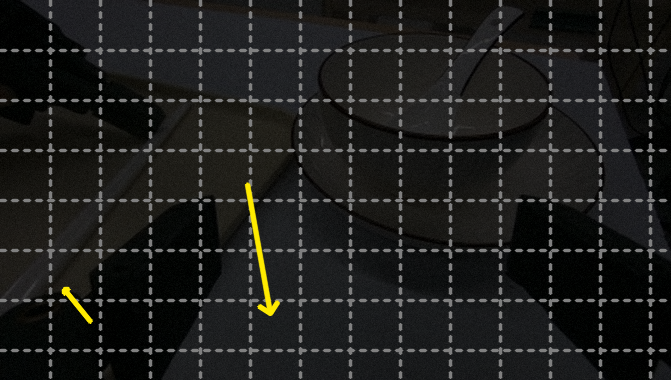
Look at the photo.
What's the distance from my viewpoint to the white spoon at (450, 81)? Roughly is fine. The depth is 20 centimetres.
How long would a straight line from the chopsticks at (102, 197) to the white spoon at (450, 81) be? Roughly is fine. 22 centimetres or so.
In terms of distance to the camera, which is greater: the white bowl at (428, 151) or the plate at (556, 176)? The farther one is the plate.
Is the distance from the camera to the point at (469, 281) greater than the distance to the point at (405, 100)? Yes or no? no
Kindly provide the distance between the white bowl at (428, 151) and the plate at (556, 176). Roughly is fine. That's roughly 11 centimetres.
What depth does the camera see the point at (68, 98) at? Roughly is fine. Roughly 21 centimetres from the viewpoint.
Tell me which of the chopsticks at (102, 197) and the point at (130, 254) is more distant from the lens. The chopsticks at (102, 197).
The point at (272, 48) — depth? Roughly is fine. I'd estimate 39 centimetres.
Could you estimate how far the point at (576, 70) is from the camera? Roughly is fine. That's 34 centimetres.
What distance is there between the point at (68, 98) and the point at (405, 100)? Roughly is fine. 21 centimetres or so.
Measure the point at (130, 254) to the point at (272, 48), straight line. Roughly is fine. Roughly 37 centimetres in a straight line.
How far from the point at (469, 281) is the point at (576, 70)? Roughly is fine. Around 30 centimetres, point to point.
